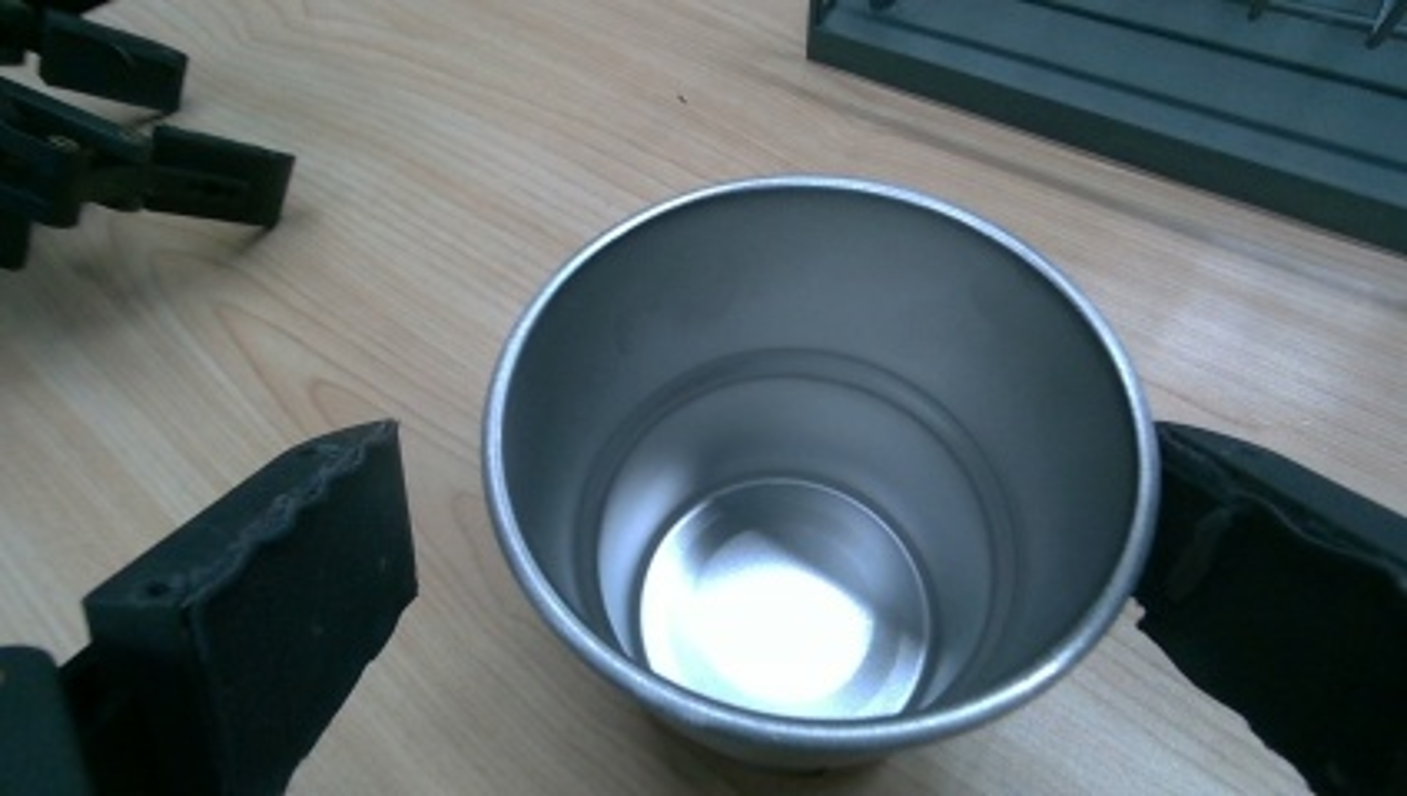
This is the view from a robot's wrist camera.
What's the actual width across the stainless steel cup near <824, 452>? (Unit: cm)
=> 7.4 cm
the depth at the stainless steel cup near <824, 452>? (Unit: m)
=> 0.155 m
